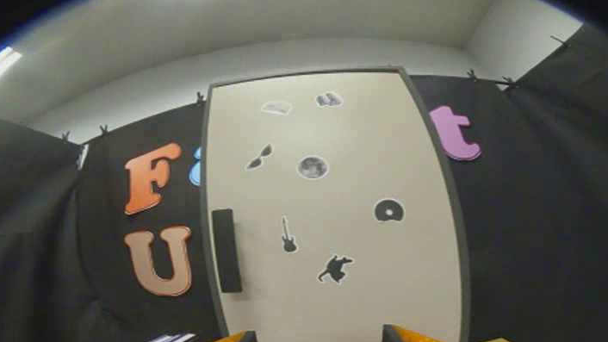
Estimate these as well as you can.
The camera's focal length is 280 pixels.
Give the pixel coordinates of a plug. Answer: not in view
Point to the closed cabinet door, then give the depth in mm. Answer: 334,261, 435 millimeters
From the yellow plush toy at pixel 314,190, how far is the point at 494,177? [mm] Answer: not visible
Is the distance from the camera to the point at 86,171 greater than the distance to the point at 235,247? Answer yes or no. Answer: yes
